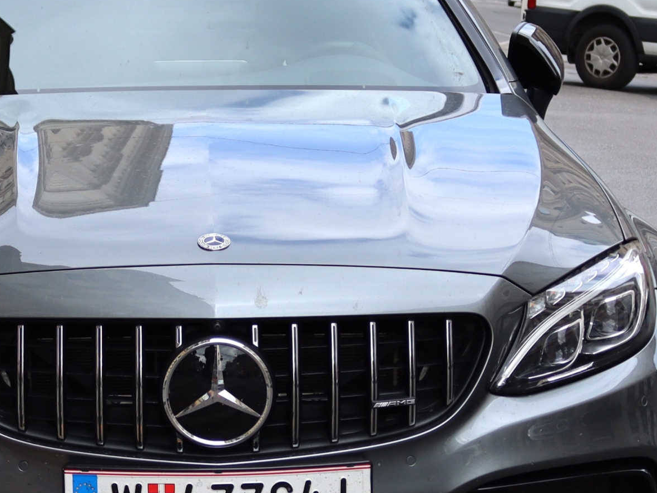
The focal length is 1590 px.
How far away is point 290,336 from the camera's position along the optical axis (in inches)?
109

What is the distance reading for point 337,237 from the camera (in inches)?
116

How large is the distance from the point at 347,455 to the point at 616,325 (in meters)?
0.60

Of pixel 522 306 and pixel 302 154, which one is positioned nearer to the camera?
pixel 522 306

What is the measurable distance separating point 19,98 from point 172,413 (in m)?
1.47

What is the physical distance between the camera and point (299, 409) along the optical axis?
2769 mm

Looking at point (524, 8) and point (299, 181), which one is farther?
point (524, 8)

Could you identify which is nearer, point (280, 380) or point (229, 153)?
point (280, 380)

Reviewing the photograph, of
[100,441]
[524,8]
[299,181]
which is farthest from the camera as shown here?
[524,8]

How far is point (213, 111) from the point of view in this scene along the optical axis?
377cm

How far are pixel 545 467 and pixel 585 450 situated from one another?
86 mm

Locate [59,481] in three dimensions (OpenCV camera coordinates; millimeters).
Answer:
(-466, 408, 2720)

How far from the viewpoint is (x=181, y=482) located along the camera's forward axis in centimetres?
273

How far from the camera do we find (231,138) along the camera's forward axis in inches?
138

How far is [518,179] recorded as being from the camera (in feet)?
11.0

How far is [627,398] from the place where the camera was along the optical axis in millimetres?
2941

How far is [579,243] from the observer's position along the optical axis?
3.07 meters

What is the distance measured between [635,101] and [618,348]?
47.5 feet

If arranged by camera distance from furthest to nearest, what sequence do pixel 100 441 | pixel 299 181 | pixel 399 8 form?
pixel 399 8
pixel 299 181
pixel 100 441

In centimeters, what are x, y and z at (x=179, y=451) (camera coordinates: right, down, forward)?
(-26, 36, 275)

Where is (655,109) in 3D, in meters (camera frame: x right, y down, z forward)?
(3.26, -1.36, 16.30)

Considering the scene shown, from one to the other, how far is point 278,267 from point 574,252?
0.59m

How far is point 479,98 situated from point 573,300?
123cm
